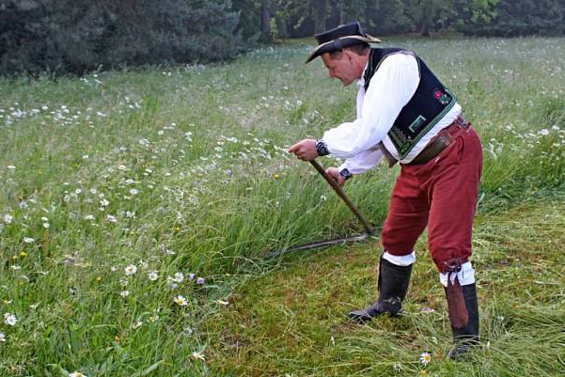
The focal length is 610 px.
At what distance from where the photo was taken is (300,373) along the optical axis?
123 inches

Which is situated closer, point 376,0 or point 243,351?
point 243,351

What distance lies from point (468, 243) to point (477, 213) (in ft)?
7.85

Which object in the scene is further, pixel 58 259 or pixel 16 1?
pixel 16 1

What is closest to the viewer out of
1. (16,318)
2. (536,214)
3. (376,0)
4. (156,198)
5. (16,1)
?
(16,318)

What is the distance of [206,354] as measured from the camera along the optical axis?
3225mm

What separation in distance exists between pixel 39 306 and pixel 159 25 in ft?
41.1

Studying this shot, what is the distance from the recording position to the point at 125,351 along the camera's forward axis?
2730mm

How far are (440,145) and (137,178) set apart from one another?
100 inches

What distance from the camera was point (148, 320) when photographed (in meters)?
3.01

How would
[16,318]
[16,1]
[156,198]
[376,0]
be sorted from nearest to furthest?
[16,318]
[156,198]
[16,1]
[376,0]

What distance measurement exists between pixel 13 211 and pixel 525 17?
106ft

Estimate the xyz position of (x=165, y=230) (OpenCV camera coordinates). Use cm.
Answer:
(-77, 28, 401)

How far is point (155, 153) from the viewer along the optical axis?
5.28m

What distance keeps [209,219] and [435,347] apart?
68.7 inches

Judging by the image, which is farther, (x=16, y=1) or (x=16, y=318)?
(x=16, y=1)

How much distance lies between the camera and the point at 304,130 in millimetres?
6495

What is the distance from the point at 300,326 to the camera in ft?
11.8

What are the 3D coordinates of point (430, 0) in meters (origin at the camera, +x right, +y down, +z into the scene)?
(6.56, -8.36, 27.05)

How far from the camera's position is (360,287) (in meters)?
4.06

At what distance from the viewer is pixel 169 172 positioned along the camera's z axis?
190 inches

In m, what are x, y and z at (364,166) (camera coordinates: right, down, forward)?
(0.47, -0.12, 3.48)

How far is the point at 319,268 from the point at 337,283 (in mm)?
265
